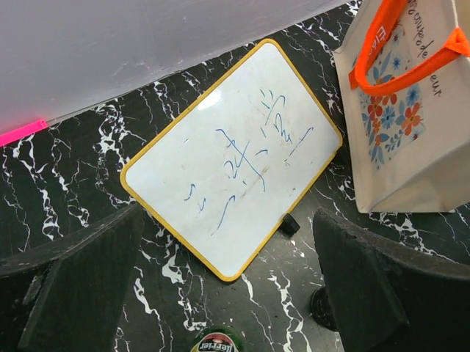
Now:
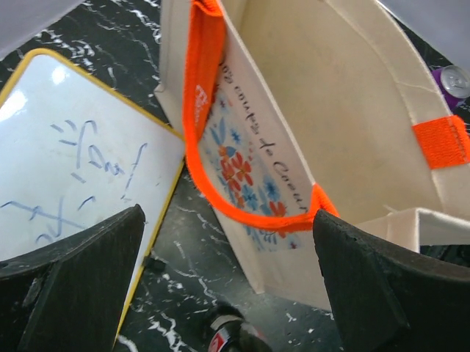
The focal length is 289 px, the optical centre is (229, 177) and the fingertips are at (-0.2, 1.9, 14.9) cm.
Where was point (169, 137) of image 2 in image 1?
[330, 129]
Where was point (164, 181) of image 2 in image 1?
[317, 162]
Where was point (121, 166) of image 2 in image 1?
[291, 137]
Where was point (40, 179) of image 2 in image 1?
[241, 122]
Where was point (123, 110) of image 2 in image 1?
[305, 96]
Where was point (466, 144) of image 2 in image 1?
out of view
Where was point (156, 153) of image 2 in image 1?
[317, 138]
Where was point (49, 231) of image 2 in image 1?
[234, 160]
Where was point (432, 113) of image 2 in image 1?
out of view
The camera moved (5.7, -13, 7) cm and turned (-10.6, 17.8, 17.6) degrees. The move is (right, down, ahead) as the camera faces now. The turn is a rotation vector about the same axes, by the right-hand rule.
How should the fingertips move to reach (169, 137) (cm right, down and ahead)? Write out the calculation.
Match in image 1: (330, 129)
Lens distortion: small
Corrected for the turn = (330, 129) rotated by (10.6, -17.8, -17.6) degrees = (213, 61)
Disparity in y = 61 − 137 = -76 px
Pixels from centre = 61 − 177 = -116 px
Depth = (focal length × move down − pixels from centre × move ahead) ÷ disparity = (289 × (-13) − (-116) × 7) ÷ (-76) = (-3757 − (-812)) ÷ (-76) = -2945 ÷ (-76) = 38.8 cm
Right of the camera = (x − centre x) × depth ÷ focal length = (169 − 229) × 38.8 ÷ 289 = -8.1 cm
Down from the camera = (y − centre y) × depth ÷ focal length = (137 − 177) × 38.8 ÷ 289 = -5.4 cm
Offset = (right, down, depth) − fingertips = (-8.1, -5.4, 38.8) − (-0.2, 1.9, 14.9) = (-7.9, -7.3, 23.9) cm
Between the fingers? no
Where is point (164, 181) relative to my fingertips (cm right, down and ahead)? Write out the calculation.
Match in image 1: (317, 162)
Lens distortion: small
Corrected for the turn = (317, 162) rotated by (10.6, -17.8, -17.6) degrees = (210, 97)
Disparity in y = 97 − 181 = -84 px
Pixels from centre = 97 − 177 = -80 px
Depth = (focal length × move down − pixels from centre × move ahead) ÷ disparity = (289 × (-13) − (-80) × 7) ÷ (-84) = (-3757 − (-560)) ÷ (-84) = -3197 ÷ (-84) = 38.1 cm
Right of the camera = (x − centre x) × depth ÷ focal length = (164 − 229) × 38.1 ÷ 289 = -8.6 cm
Down from the camera = (y − centre y) × depth ÷ focal length = (181 − 177) × 38.1 ÷ 289 = 0.5 cm
Offset = (right, down, depth) − fingertips = (-8.6, 0.5, 38.1) − (-0.2, 1.9, 14.9) = (-8.4, -1.4, 23.2) cm
Between the fingers? no
